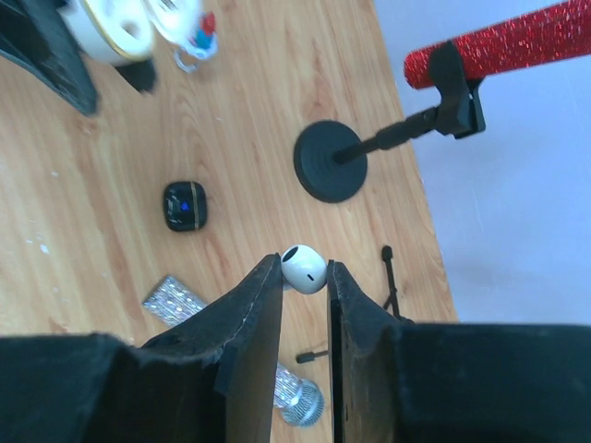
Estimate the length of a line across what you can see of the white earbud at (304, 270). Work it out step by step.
Real span: about 1.8 cm
Edge pixels: (304, 245), (304, 293)
Apparent span = 293 - 245 = 48 px
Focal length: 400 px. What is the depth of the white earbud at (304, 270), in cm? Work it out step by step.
Depth = focal length * real span / apparent span = 400 * 1.8 / 48 = 15.0 cm
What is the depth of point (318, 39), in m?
0.543
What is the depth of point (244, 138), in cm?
47.2
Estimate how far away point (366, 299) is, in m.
0.100
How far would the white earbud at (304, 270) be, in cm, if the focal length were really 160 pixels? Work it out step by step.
Depth = focal length * real span / apparent span = 160 * 1.8 / 48 = 6.0 cm
